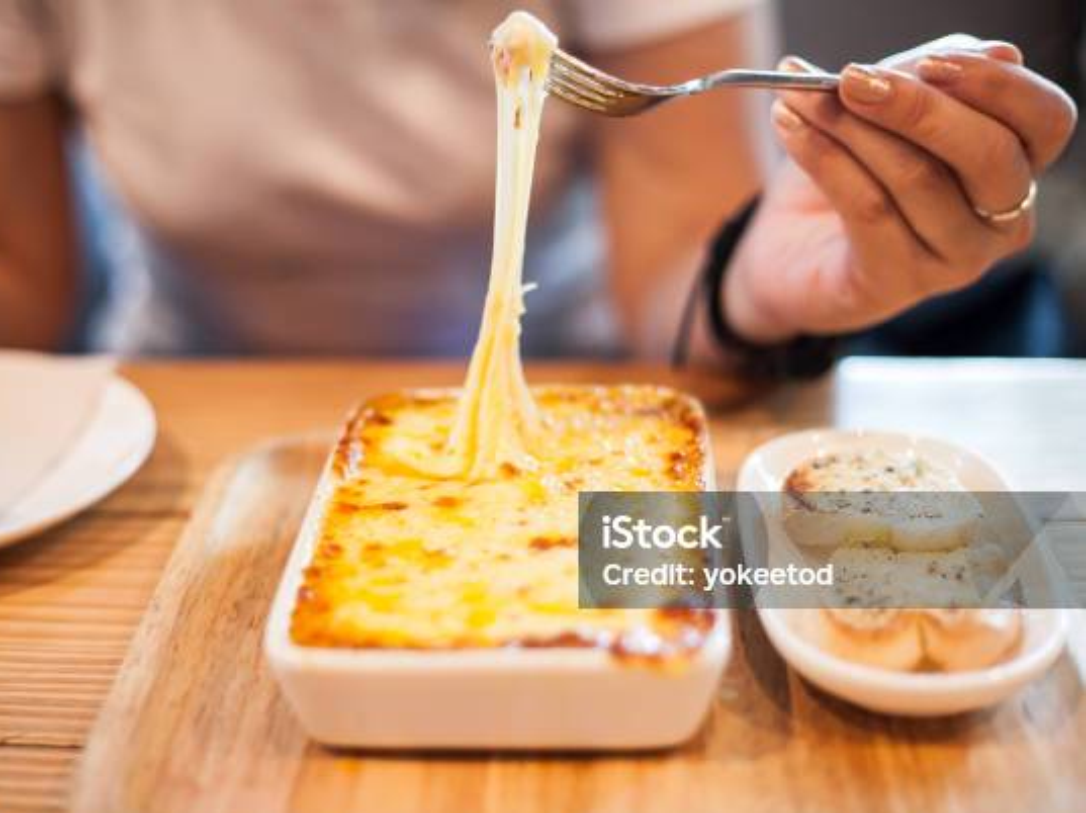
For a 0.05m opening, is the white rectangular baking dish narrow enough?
no

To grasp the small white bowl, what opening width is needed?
My estimate is 0.086m.

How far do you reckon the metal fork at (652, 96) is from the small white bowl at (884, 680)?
Best guess: 0.182m.

